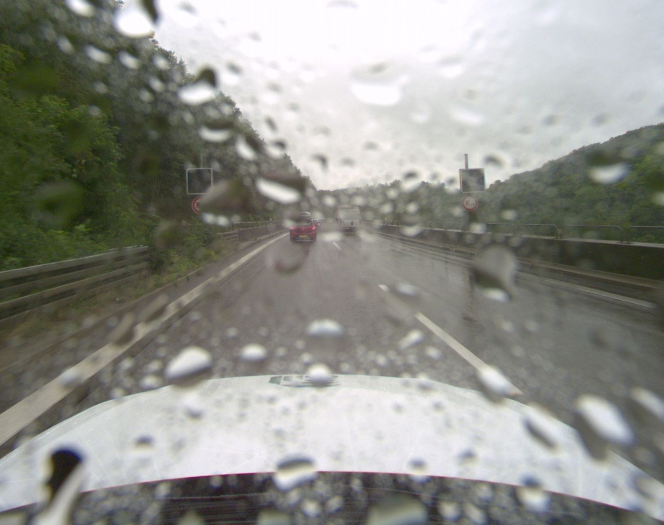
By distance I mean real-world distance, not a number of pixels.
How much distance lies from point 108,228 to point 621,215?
210ft

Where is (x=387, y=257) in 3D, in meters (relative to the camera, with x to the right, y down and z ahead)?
(5.01, -0.61, 40.84)

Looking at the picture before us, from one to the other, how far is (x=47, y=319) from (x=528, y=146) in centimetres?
1873

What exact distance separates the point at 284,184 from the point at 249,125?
113 inches

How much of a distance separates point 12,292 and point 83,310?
1452 millimetres

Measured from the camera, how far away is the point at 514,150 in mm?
18731

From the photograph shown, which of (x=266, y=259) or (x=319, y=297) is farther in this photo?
(x=266, y=259)

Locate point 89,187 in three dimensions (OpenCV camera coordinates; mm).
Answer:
(-7469, -2268, 12163)

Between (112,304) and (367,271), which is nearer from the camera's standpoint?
(112,304)

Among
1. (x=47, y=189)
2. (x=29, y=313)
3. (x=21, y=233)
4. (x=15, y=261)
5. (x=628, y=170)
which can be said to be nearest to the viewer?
(x=29, y=313)

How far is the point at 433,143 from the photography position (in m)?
19.4

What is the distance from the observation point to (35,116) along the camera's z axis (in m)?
11.2

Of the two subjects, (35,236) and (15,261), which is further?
(35,236)

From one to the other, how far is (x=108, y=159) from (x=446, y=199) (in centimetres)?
1437

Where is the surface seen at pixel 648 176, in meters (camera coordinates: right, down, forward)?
(12.25, -3.41, 17.32)

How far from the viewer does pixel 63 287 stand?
6.00 metres

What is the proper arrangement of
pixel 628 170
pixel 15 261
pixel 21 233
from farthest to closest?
pixel 628 170
pixel 21 233
pixel 15 261

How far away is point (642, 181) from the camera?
18035 mm

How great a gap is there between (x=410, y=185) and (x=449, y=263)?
3963 mm

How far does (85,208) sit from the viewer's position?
1215cm

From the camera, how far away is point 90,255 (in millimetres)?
7541

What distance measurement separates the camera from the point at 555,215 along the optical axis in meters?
18.7

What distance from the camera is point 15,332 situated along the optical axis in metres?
4.94
